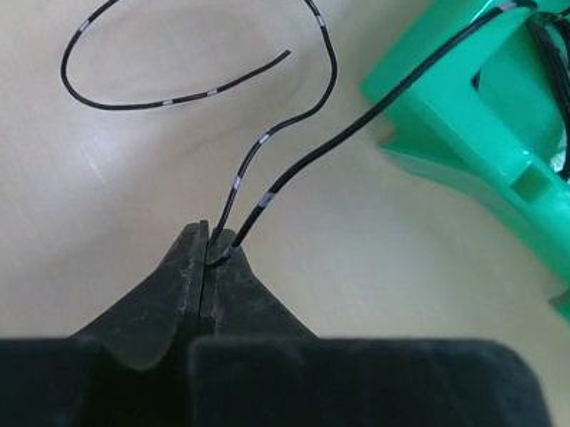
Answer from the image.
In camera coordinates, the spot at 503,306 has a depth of 21.5 cm.
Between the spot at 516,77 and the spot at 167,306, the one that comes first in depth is the spot at 167,306.
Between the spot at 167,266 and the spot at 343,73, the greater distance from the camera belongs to the spot at 343,73.
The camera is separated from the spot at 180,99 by 18.1 cm.
